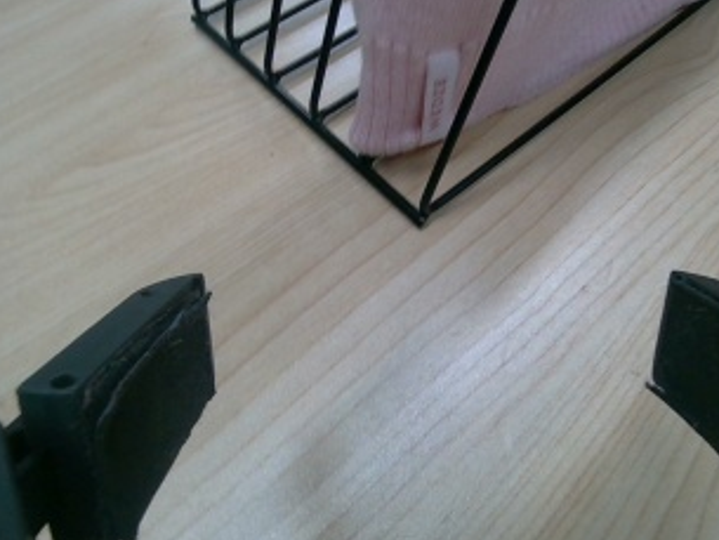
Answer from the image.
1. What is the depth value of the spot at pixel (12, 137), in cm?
roughly 22.0 cm
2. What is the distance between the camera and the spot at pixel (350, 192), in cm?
roughly 18.6 cm
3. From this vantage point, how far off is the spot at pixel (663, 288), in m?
roughly 0.155 m
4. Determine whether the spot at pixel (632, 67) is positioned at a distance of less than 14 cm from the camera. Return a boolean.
false
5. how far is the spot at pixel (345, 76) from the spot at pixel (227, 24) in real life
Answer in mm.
roughly 61 mm
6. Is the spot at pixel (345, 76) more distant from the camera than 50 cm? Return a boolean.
false
